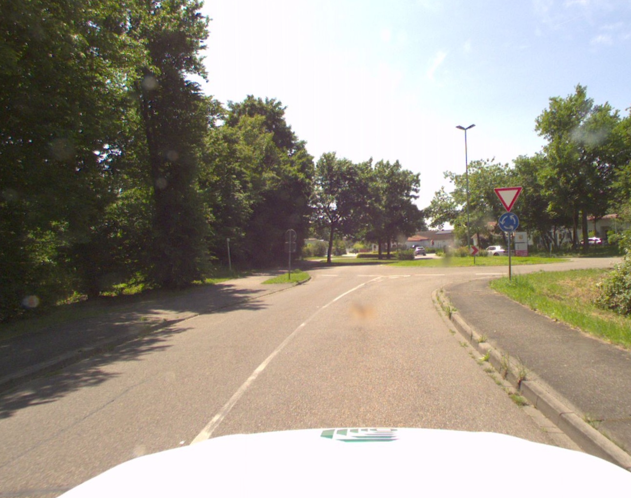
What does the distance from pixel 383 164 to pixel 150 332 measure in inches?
2128

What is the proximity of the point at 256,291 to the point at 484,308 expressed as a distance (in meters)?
10.4

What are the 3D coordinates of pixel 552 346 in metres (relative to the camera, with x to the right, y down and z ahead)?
(3.24, 1.32, 6.22)

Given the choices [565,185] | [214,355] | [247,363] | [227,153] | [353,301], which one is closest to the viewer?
[247,363]

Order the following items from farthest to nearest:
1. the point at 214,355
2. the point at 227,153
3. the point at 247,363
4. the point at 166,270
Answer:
the point at 227,153 > the point at 166,270 > the point at 214,355 > the point at 247,363

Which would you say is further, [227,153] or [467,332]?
[227,153]

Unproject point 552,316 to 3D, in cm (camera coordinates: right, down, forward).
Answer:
(460, 129, 882)

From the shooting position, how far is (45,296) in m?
14.0

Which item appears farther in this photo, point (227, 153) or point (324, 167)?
point (324, 167)

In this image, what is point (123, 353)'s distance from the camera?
26.4 ft

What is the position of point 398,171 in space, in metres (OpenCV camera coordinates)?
(11.33, -10.10, 62.17)

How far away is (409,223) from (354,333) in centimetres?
5697

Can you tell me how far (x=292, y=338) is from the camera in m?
8.20

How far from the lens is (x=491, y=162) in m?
51.4

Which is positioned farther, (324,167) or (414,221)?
(414,221)

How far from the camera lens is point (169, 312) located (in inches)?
521

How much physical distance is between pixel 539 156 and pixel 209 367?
50.0 m

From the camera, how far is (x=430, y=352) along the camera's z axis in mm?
6842

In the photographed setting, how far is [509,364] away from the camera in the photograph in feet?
17.8

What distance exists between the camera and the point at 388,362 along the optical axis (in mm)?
6254

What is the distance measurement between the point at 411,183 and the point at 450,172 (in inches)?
215

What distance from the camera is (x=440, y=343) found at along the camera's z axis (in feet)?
24.7

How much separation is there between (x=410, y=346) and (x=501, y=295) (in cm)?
624
